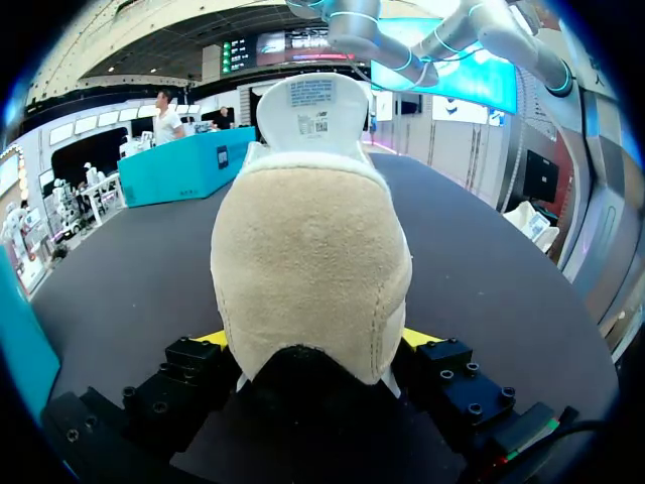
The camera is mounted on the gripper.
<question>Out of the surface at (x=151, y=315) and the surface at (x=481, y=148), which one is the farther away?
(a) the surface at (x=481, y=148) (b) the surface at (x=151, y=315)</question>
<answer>a</answer>
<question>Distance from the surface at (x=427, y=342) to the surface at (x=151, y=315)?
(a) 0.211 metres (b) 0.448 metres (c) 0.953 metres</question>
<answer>a</answer>
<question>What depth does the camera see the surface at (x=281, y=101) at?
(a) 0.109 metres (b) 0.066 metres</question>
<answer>a</answer>
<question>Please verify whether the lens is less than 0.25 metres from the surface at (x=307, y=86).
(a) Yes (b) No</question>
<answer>a</answer>
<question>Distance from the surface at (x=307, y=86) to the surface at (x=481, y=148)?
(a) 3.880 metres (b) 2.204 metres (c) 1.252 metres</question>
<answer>a</answer>
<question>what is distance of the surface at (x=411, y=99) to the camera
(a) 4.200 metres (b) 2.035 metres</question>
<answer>a</answer>
